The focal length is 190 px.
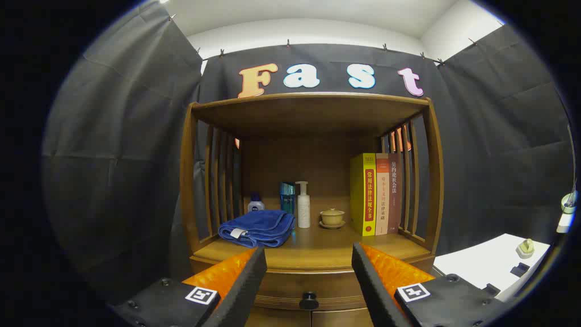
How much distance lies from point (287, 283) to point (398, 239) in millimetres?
322

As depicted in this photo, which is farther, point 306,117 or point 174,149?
point 174,149

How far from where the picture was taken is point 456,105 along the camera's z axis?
0.875 metres

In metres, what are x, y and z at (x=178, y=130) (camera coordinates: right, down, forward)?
(-0.711, -0.249, 1.007)

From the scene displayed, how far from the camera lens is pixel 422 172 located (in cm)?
82.4

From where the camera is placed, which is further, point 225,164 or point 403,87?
point 403,87

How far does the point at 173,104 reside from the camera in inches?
37.84

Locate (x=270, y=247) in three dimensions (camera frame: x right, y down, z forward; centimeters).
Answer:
(-5.6, 24.2, 42.7)

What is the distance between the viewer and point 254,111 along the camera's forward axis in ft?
1.532

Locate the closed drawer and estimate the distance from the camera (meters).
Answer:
(308, 288), 0.286 meters

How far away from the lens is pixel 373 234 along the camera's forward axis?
18.60 inches

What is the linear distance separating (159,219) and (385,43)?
2.033 metres

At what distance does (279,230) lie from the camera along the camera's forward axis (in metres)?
0.456

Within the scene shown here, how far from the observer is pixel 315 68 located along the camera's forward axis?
1071mm

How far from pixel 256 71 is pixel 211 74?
1.264 ft

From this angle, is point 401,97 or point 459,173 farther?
point 459,173

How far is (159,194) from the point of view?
2.613ft

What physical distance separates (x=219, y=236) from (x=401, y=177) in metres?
0.587
